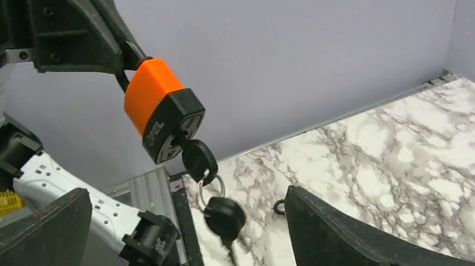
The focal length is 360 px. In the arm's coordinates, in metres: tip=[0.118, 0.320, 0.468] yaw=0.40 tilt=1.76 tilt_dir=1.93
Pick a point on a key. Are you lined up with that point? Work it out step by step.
Key: pixel (201, 164)
Where the gripper would land if lowered vertically: below the image
Offset right in the image: about 0.002 m
Offset up in the image: about 0.035 m
Image right, in the arm's axes = (cos(yaw), sin(yaw)) = (cos(0.40), sin(0.40)) = (0.921, 0.389)
Image up, in the arm's axes = (-sin(yaw), cos(yaw)) = (-0.389, 0.921)
Move = offset right * image right + offset up * image up = 0.002 * (0.921, 0.389) + 0.035 * (-0.389, 0.921) = (-0.012, 0.033) m
Goal = tip + move = (0.118, 0.320) + (-0.012, 0.033) = (0.106, 0.353) m
Length of the move = sqrt((-0.012)^2 + 0.033^2) = 0.035 m
Lined up (within 0.02 m)? 0.035 >= 0.02, so no
